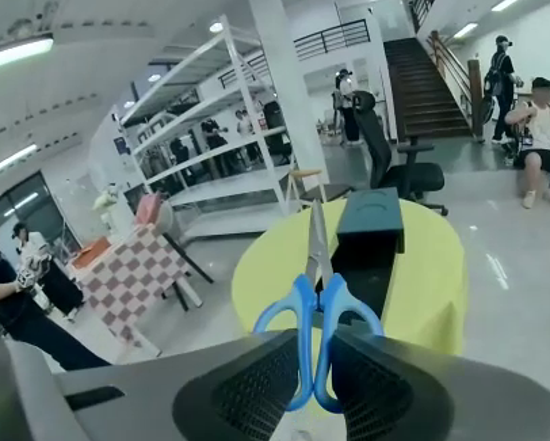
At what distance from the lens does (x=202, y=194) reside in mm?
2379

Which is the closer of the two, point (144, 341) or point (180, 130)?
point (144, 341)

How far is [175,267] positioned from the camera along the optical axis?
4.733 ft

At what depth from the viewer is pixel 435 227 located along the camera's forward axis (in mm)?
407

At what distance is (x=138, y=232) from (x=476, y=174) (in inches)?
108.37

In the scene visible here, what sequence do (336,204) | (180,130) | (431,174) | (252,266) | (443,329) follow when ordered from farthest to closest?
(180,130) > (431,174) > (336,204) > (252,266) > (443,329)

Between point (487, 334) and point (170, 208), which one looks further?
point (170, 208)

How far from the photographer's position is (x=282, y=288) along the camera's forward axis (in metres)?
0.446

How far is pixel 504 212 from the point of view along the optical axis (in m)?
1.075

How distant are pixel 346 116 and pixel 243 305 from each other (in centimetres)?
393.1

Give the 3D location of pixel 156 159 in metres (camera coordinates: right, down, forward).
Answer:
(-3.414, -1.712, 5.584)

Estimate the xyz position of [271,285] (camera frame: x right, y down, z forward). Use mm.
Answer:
(-11, 151, 469)

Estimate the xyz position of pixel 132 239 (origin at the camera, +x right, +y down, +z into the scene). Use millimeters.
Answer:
(-907, 111, 1217)

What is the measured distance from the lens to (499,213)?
109.7 centimetres

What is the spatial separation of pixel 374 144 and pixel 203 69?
69.02 inches

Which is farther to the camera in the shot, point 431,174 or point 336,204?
point 431,174

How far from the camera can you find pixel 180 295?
1.562 m

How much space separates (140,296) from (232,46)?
5.955 ft

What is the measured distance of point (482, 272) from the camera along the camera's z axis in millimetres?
836

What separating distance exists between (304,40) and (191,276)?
690.1cm

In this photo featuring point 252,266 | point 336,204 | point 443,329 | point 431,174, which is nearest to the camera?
point 443,329

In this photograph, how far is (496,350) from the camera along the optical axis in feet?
1.623

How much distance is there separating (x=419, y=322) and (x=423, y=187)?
127.8 centimetres
